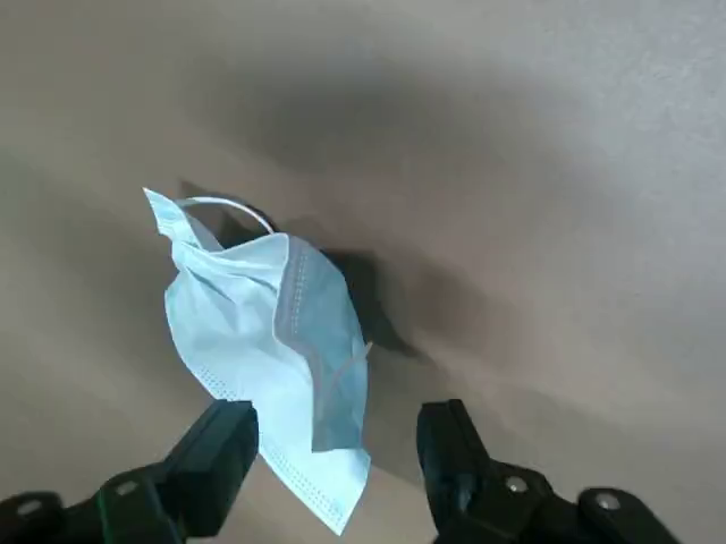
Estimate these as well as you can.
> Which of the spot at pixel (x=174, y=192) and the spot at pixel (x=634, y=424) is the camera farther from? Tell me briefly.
The spot at pixel (x=174, y=192) is further.
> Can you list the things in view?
A light blue face mask and my black gripper fingers
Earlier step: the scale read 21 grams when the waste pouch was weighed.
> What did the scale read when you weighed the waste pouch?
The scale read 21 grams.
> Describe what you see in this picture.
A crumpled light blue disposable face mask lies on a plain greyish-beige surface, with the two black fingers of my gripper at the bottom of the view.
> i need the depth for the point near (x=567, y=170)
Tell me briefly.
That's 166 millimeters.
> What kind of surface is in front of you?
A plain, smooth greyish-beige surface
